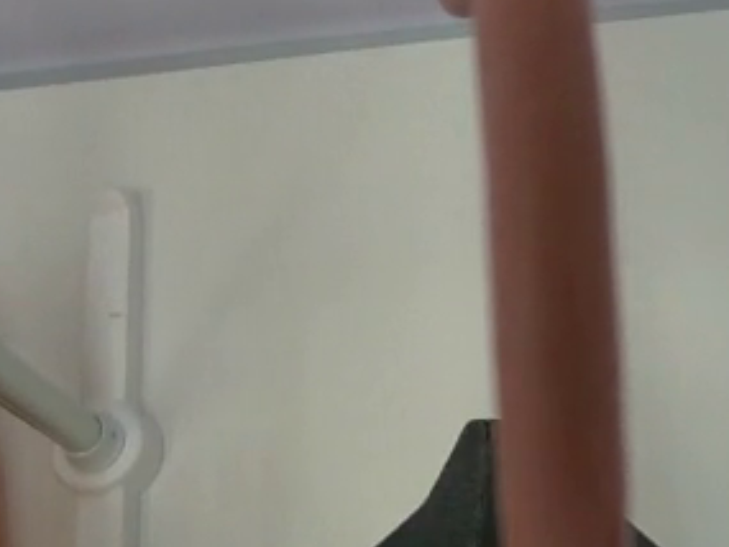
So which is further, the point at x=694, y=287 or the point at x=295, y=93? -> The point at x=295, y=93
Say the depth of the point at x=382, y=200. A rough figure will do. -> Around 68 cm
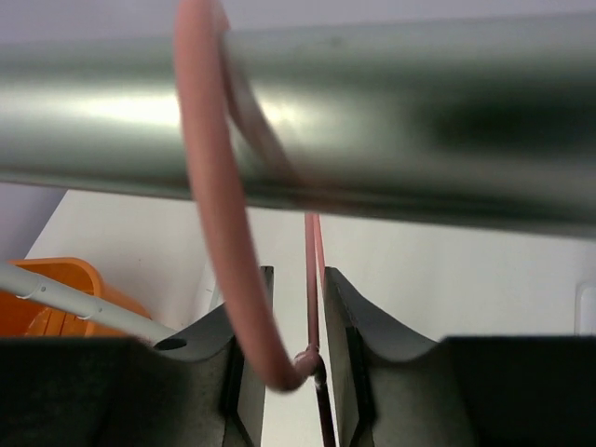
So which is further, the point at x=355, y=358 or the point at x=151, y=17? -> The point at x=151, y=17
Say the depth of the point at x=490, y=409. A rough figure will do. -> Around 3 cm
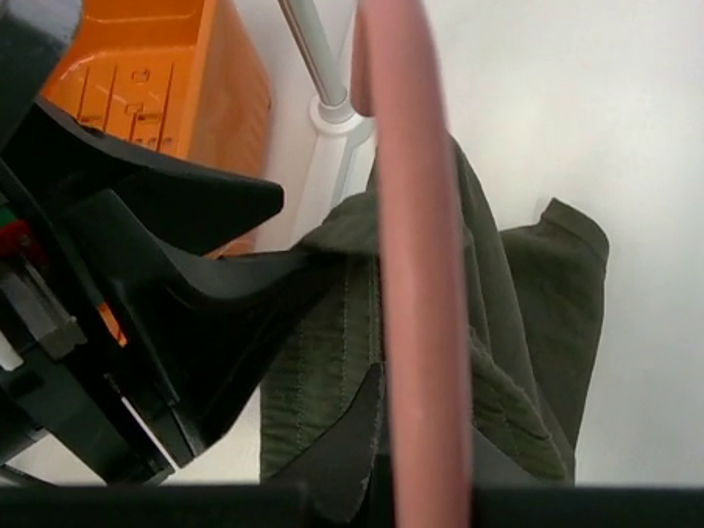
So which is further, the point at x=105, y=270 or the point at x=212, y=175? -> The point at x=212, y=175
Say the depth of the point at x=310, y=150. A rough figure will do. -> Around 59 cm
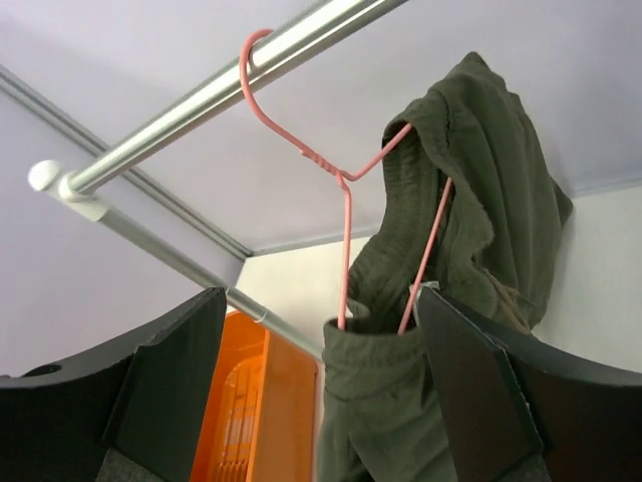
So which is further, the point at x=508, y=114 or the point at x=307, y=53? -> The point at x=508, y=114
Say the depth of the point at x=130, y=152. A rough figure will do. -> Around 28 cm
